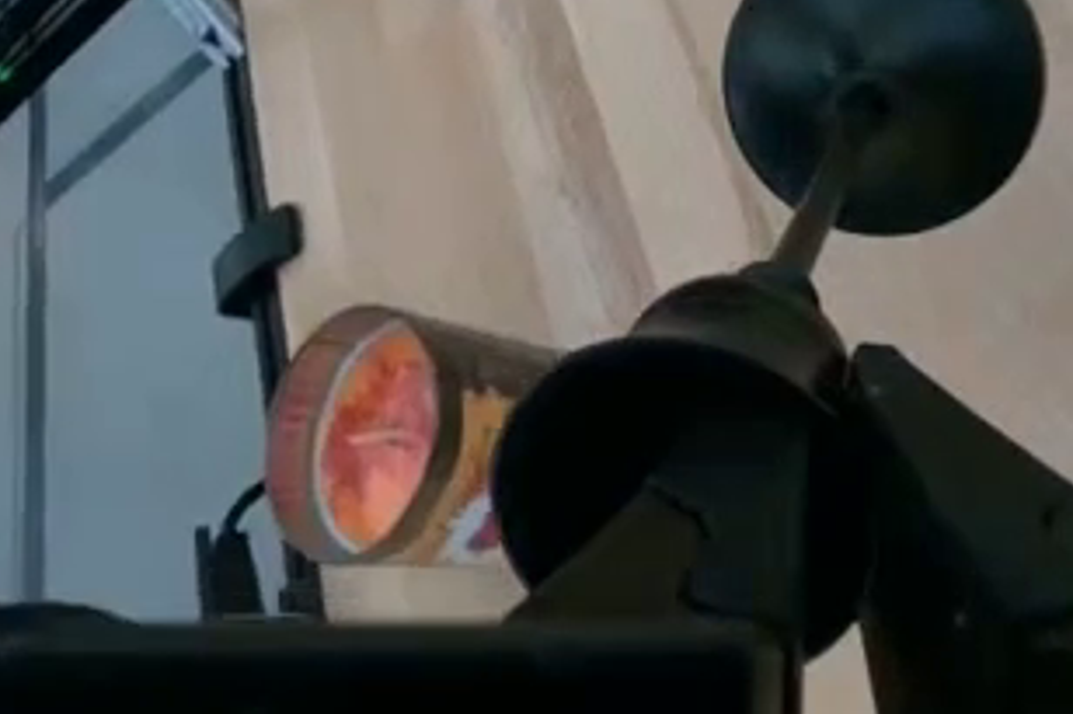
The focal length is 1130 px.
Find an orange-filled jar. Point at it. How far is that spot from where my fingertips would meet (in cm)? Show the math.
Where the fingertips would meet: pixel (812, 391), depth: about 10.9 cm
Orange-filled jar: pixel (398, 395), depth: about 32.7 cm
Ahead = object depth - fingertip depth = 32.7 - 10.9 = 21.8 cm
Right of the fingertips: about -9.9 cm
Down from the fingertips: about 3.8 cm
Total distance = sqrt(ahead^2 + right^2 + down^2) = sqrt(21.8^2 + (-9.9)^2 + 3.8^2) = 24.2 cm
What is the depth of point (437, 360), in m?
0.324
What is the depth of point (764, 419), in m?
0.087
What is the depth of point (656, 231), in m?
0.402
